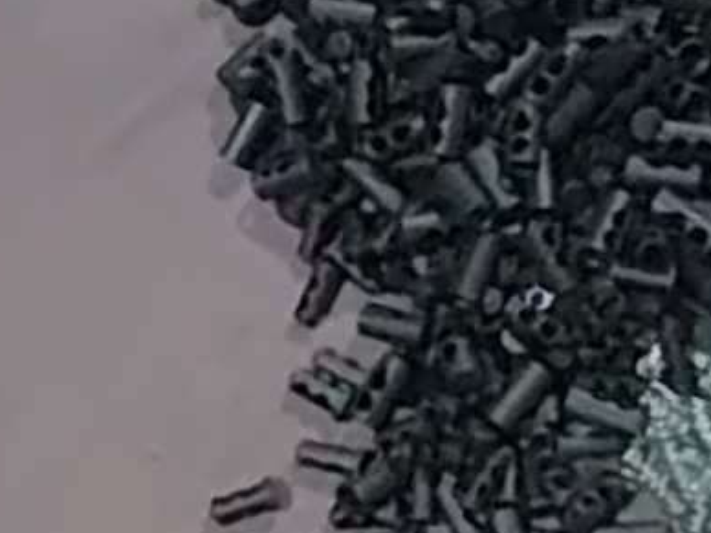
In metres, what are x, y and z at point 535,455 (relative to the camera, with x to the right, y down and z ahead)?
(0.043, 0.045, 0.349)

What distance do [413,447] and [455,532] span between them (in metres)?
0.02

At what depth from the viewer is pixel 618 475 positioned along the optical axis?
35.3 cm

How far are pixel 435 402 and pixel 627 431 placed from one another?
4.6 centimetres

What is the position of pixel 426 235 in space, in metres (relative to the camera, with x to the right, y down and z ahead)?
(0.017, -0.008, 0.358)

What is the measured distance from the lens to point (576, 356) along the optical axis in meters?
0.36

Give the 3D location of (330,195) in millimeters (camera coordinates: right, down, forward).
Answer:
(-7, -19, 375)

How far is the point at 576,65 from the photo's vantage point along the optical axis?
353 mm

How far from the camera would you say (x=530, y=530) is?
1.141ft

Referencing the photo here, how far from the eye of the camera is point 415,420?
0.35 m

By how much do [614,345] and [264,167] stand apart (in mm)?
102

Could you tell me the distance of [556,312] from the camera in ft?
1.16

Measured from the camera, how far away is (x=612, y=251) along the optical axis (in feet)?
1.13

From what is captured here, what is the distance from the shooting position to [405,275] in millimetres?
369

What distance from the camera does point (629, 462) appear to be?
354 millimetres
